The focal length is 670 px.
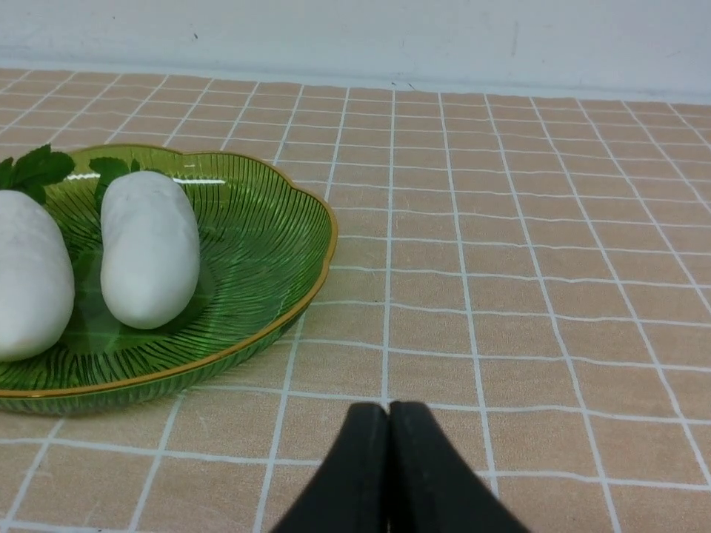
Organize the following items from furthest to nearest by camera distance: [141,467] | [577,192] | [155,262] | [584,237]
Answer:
[577,192]
[584,237]
[155,262]
[141,467]

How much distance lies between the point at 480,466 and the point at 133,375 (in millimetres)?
169

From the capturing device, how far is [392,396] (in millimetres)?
324

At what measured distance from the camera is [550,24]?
2.258 feet

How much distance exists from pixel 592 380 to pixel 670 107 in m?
0.453

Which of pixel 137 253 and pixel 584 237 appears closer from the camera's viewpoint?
pixel 137 253

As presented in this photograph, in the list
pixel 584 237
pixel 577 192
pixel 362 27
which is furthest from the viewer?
pixel 362 27

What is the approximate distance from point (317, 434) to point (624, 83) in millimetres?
582

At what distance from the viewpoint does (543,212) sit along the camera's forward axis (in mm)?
495

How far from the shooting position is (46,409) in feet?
0.922

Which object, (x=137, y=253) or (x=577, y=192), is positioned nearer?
(x=137, y=253)

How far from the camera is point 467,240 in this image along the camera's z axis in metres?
0.457

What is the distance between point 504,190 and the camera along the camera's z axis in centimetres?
52.2

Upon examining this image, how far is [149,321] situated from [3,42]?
1.872ft

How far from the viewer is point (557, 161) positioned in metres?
0.572

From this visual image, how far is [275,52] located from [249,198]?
1.133 feet

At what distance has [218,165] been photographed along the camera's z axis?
0.447 meters

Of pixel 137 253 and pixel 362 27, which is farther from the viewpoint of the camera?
pixel 362 27

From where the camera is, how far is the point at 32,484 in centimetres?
27.6

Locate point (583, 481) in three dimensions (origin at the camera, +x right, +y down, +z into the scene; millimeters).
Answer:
(98, 93, 287)

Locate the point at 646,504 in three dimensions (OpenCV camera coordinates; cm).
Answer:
(12.2, 9.9, 27.8)

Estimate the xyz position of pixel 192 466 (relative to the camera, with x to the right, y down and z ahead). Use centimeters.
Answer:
(-6.9, 8.5, 28.7)

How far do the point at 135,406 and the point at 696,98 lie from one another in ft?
2.154
